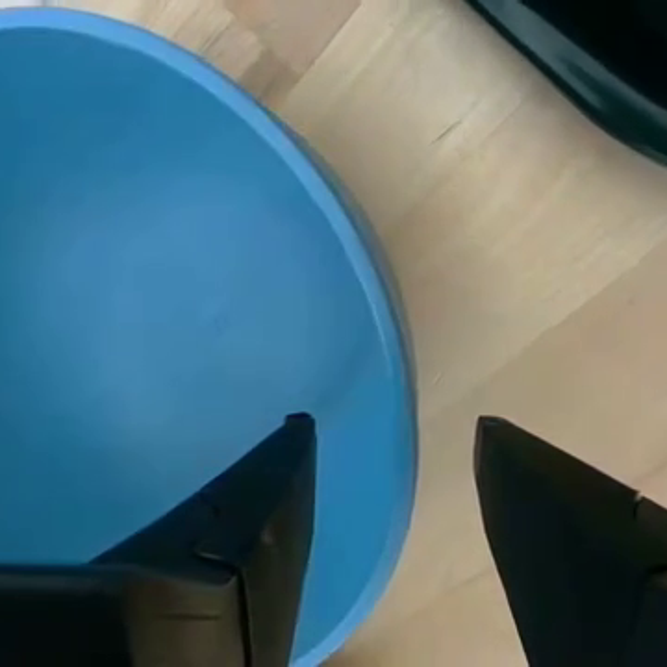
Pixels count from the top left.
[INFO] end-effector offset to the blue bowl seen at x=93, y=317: 3.0 inches left, 0.1 inches up, 2.8 inches forward
